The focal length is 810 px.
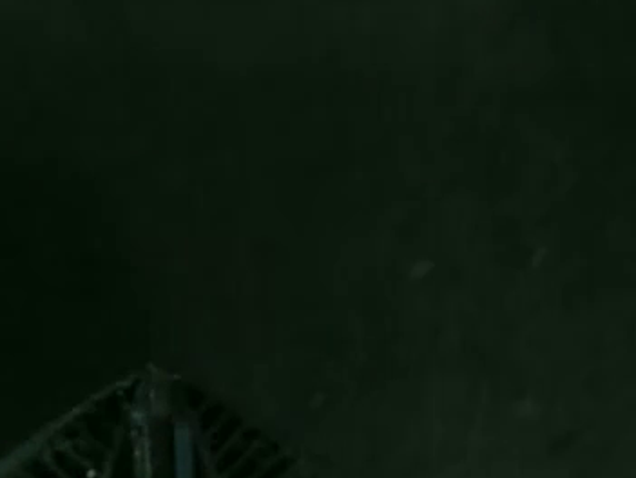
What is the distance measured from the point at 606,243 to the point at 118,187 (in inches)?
3.26

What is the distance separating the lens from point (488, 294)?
0.142 metres

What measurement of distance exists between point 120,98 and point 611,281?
0.290ft

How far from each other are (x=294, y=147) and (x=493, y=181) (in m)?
0.034

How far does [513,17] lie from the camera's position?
14.1 centimetres

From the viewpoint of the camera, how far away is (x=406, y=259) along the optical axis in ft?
0.459

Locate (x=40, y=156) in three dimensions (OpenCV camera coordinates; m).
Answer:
(-0.046, -0.014, 0.132)

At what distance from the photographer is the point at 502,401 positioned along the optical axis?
14.3cm

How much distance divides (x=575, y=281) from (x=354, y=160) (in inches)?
1.70

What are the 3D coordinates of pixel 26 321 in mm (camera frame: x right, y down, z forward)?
(-48, 14, 132)

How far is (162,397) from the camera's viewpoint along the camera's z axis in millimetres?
117

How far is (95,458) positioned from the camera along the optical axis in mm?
102

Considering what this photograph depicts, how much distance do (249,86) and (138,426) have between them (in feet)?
0.191

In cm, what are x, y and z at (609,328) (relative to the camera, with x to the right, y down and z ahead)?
(5.0, 1.5, 14.5)

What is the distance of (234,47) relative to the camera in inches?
5.32

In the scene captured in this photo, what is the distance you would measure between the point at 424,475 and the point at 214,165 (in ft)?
0.209

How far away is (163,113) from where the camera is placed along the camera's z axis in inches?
5.27

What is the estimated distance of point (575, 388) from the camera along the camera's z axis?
0.145 m
